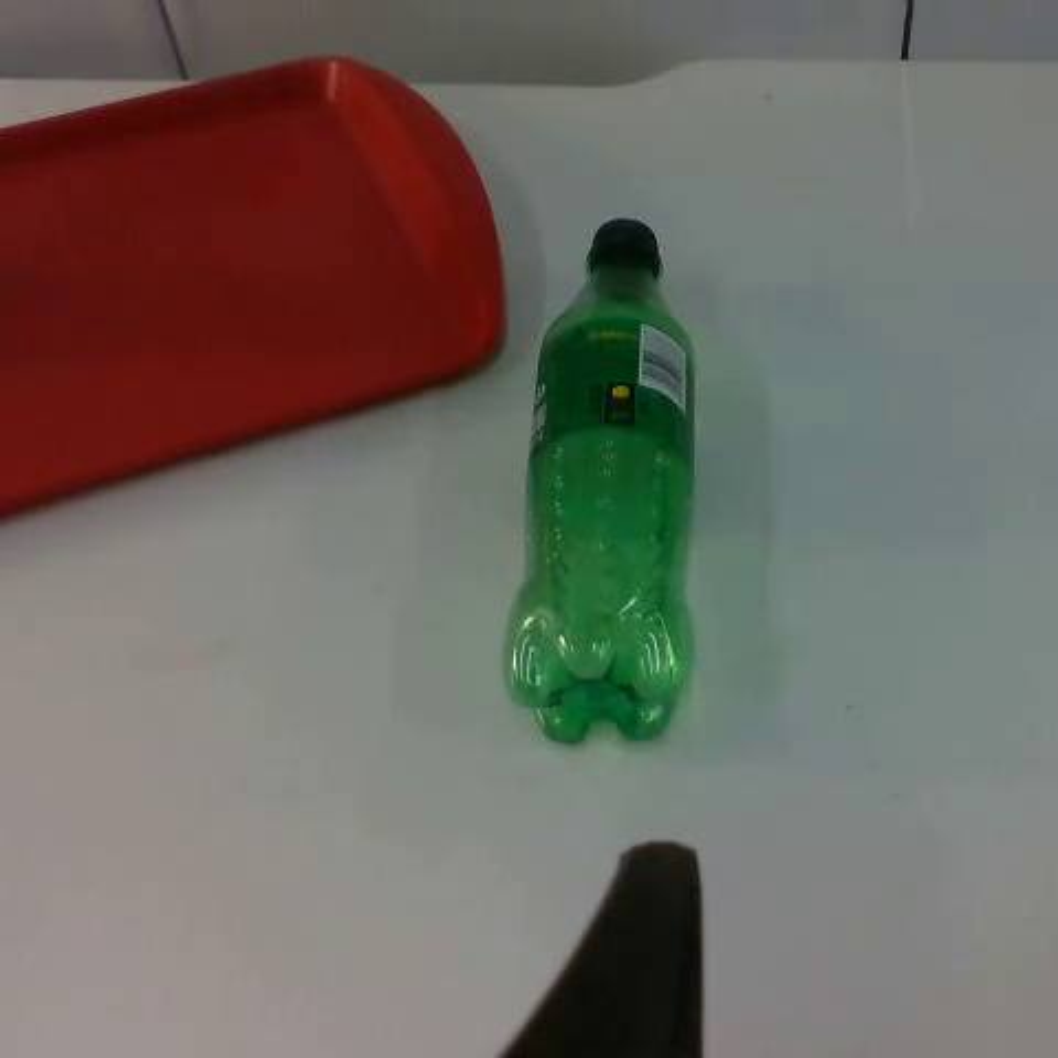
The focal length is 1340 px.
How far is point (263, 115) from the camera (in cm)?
69.2
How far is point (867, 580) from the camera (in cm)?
50.0
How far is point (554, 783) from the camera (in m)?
0.447
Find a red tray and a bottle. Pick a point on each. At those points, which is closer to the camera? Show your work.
Red tray: pixel (247, 254), depth: about 62.1 cm
Bottle: pixel (600, 622), depth: about 42.6 cm
Comparison: 42.6 < 62.1
Answer: bottle
